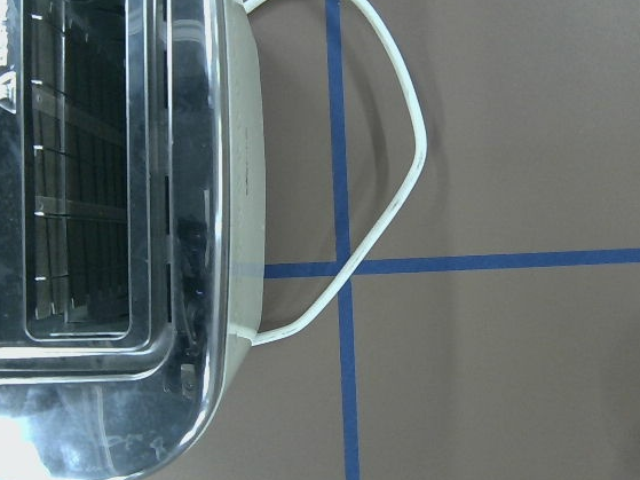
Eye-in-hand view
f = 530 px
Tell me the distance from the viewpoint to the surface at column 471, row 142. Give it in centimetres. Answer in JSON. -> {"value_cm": 37.4}
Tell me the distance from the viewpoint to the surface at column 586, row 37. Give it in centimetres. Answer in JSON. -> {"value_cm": 37.4}
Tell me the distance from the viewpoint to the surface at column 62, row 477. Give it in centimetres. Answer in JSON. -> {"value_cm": 19.0}
